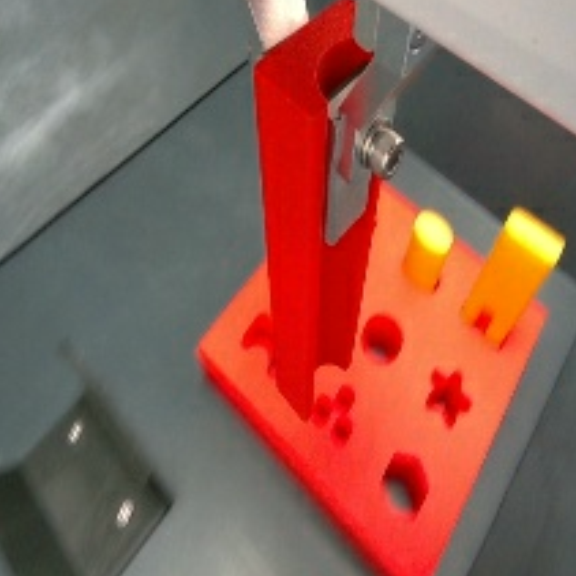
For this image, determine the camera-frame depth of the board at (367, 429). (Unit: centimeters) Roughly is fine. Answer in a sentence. The board at (367, 429) appears at a camera distance of 35 centimeters.
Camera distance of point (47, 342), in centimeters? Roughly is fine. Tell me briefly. The distance from the camera to point (47, 342) is 44 centimeters.
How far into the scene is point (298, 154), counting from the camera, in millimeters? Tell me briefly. Measured from the camera, point (298, 154) is 128 millimeters away.
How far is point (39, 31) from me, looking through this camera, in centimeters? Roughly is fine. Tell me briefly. The distance between the lens and point (39, 31) is 48 centimeters.
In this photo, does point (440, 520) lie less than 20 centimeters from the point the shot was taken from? nope
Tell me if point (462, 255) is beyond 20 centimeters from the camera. yep
